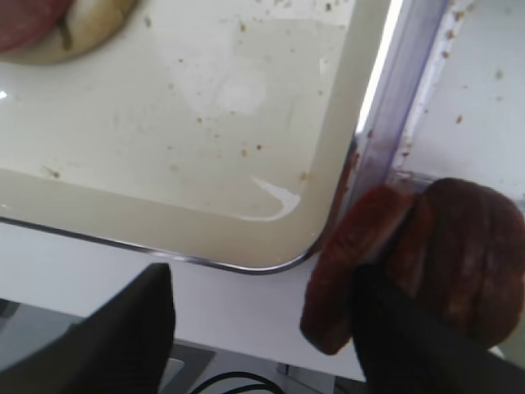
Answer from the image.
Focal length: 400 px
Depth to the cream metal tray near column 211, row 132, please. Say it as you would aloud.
sixteen centimetres

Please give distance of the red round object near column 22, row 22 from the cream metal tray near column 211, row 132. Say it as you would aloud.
seven centimetres

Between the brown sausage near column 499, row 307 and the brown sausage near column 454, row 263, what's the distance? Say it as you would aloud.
two centimetres

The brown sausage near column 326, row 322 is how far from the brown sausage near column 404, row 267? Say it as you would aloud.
three centimetres

